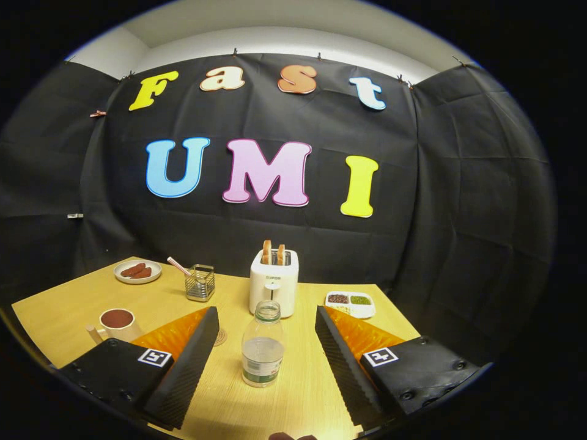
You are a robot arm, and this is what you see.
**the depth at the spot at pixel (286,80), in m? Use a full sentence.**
The spot at pixel (286,80) is at a depth of 0.776 m.

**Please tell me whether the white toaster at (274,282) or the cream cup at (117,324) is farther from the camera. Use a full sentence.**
Between the white toaster at (274,282) and the cream cup at (117,324), the one lying at greater depth is the white toaster.

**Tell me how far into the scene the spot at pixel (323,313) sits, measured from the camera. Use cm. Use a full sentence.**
In this image, the depth of the spot at pixel (323,313) is roughly 12.5 cm.

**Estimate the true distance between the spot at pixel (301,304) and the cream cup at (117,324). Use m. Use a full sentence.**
The cream cup at (117,324) lies at a distance from the spot at pixel (301,304) of about 0.509 m.

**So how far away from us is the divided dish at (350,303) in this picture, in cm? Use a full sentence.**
The camera is separated from the divided dish at (350,303) by 54.5 cm.

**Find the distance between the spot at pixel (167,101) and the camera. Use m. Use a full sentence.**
From where the picture was taken, the spot at pixel (167,101) is about 0.710 m away.

